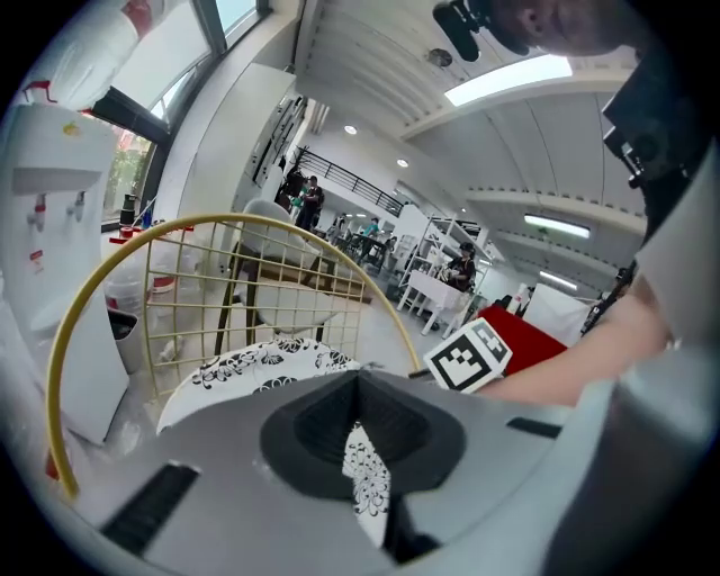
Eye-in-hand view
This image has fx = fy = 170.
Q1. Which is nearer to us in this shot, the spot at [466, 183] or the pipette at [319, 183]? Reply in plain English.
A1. I can't see the pipette here.

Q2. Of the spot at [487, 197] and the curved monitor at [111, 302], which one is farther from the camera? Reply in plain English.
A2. The camera can't see the curved monitor from here.

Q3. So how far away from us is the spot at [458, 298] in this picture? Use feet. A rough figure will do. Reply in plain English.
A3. In camera coordinates, the spot at [458, 298] has a depth of 7 ft.

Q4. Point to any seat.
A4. [260, 361]

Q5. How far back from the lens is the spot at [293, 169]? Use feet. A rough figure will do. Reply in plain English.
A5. The estimated depth of the spot at [293, 169] from the camera is 8 ft.

